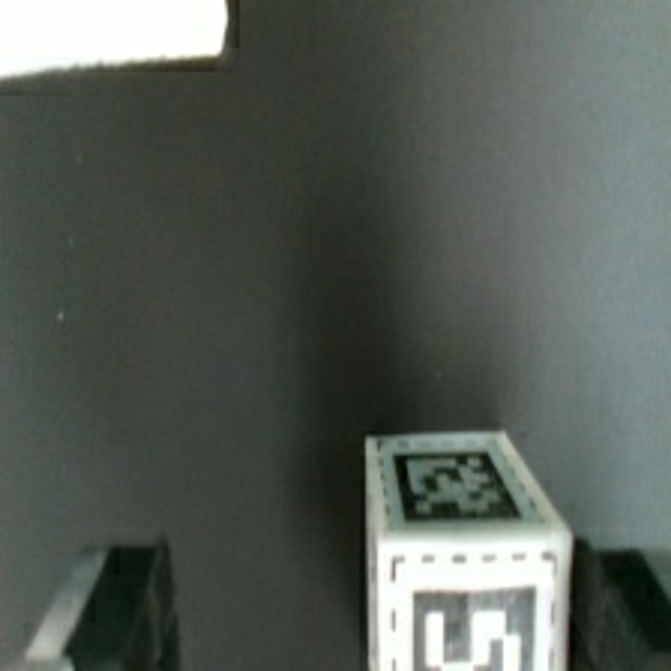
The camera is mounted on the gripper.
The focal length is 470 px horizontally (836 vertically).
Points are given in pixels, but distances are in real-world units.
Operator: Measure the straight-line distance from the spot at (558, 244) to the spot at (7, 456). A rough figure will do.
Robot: 12 cm
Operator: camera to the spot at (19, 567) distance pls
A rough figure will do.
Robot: 11 cm
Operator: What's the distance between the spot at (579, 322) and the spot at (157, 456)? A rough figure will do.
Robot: 9 cm
